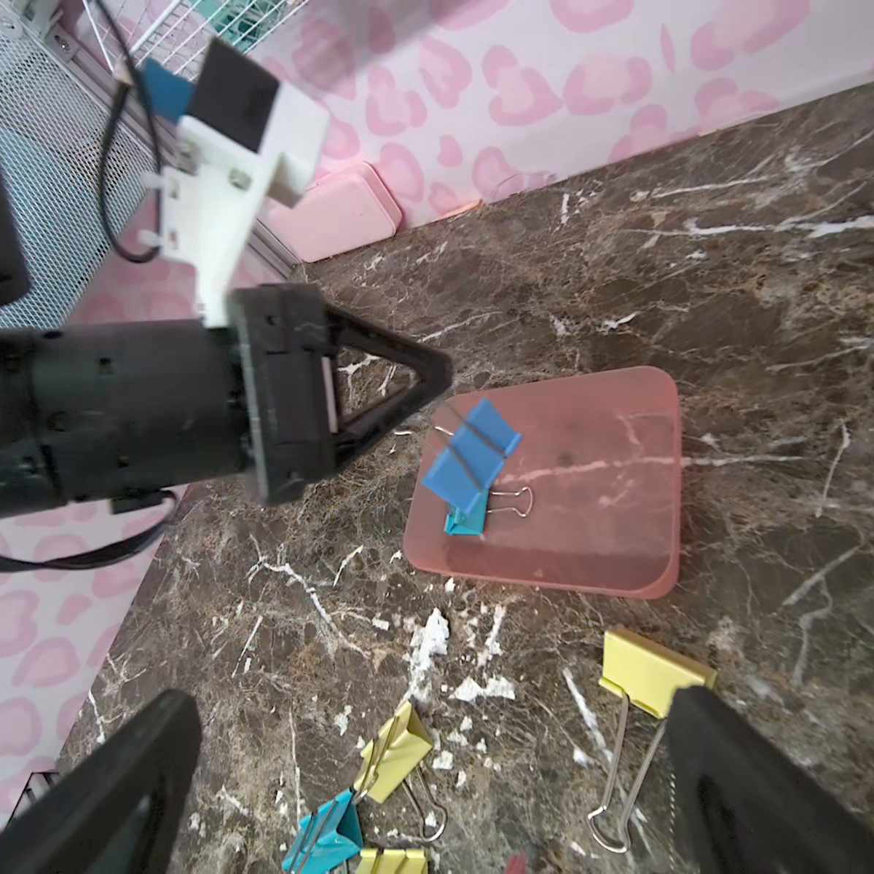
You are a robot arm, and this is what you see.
Prompt: Which of the yellow clip located at [652, 670] and the blue binder clip located at [472, 457] sits nearer to my fingertips?
Response: The blue binder clip.

Prompt: need to line the fingers up with the dusty-pink storage box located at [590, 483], which way, left or right?
Response: Right.

Prompt: How far away from the viewer does the dusty-pink storage box sit? In inches, please.
Response: Roughly 13 inches.

